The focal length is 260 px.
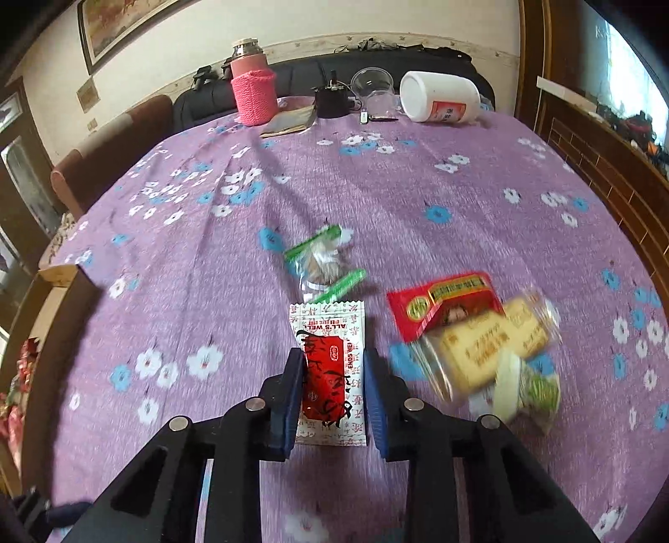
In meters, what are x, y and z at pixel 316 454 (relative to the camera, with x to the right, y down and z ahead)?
(-0.007, 0.079, 0.104)

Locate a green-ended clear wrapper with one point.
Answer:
[324, 261]

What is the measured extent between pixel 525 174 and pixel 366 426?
30.9cm

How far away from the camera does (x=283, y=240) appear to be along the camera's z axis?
184 millimetres

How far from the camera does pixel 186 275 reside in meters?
0.18

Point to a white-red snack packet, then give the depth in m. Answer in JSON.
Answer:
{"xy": [328, 371], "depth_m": 0.116}

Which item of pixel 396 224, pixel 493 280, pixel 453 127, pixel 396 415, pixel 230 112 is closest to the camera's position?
pixel 396 415

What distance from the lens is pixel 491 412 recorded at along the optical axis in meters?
0.10

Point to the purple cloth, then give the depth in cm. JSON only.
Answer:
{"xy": [376, 188], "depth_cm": 21.7}

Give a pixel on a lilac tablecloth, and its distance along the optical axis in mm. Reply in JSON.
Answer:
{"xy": [418, 200], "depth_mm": 201}

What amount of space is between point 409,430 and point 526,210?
22.6 centimetres

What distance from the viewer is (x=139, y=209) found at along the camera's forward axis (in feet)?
0.90

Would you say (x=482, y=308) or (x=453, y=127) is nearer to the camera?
(x=482, y=308)

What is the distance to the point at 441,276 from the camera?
0.15m

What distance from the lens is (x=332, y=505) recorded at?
0.09 meters

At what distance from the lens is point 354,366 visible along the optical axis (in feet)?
0.38

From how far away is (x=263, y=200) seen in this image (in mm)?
203

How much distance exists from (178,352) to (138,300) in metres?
0.08

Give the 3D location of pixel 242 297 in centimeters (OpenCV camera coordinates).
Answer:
(-5.8, 0.6, 16.3)

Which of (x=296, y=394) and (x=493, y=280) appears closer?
(x=296, y=394)

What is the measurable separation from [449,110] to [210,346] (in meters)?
0.41
